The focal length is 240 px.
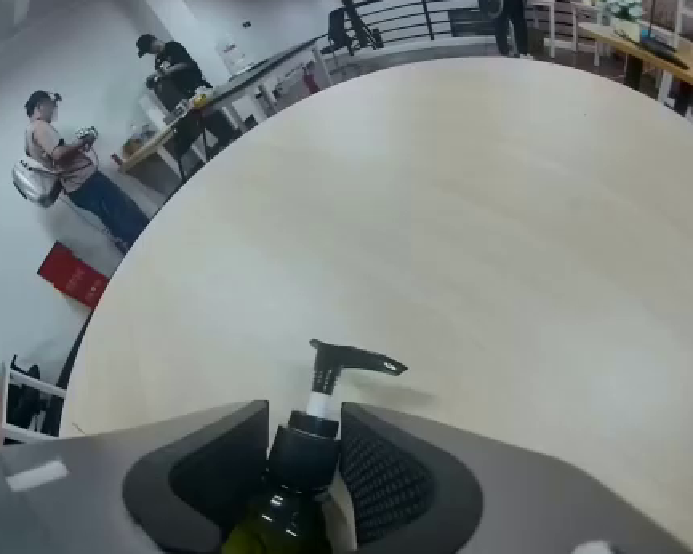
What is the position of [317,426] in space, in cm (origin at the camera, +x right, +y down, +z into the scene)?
(-1.1, 6.6, 9.4)

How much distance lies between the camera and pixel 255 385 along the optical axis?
125 millimetres

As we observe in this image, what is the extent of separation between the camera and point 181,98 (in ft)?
4.839

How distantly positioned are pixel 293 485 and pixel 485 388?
0.097 m

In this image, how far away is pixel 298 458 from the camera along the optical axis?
8.8 centimetres

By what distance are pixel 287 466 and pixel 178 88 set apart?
8.284 feet

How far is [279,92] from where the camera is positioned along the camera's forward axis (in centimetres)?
249.4

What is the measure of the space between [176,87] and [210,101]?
3.061 feet

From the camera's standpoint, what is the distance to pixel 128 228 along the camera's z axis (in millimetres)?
1233

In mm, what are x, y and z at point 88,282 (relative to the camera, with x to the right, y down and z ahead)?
(-1899, 8, 1199)

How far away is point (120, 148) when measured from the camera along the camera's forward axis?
1.416 meters

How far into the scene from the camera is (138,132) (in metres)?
1.457

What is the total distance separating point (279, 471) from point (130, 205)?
6.216 ft

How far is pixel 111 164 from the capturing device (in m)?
1.376

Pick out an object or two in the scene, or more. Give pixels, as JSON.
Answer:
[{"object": "bench", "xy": [517, 212]}]
